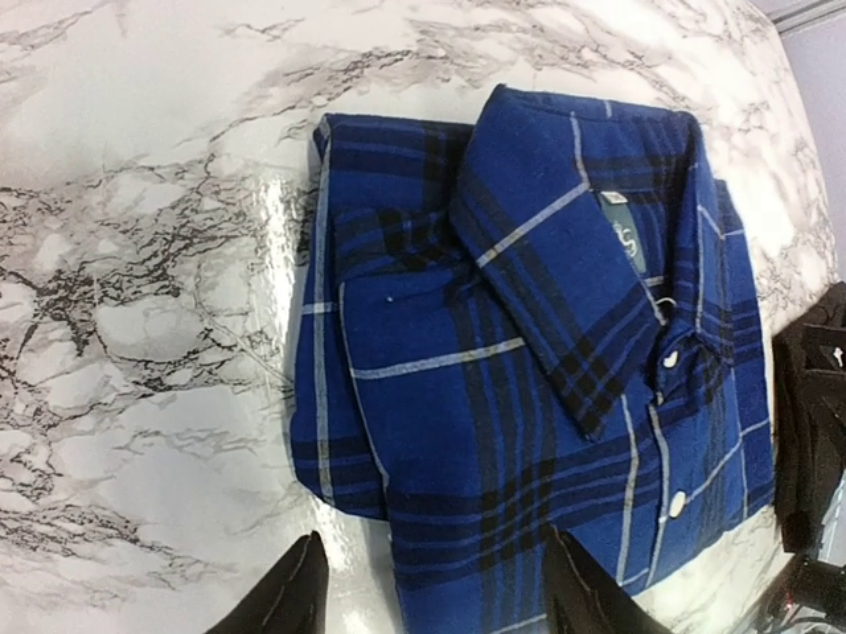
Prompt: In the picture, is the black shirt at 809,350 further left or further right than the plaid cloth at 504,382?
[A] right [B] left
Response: A

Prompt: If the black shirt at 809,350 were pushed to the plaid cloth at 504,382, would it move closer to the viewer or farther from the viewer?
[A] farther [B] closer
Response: B

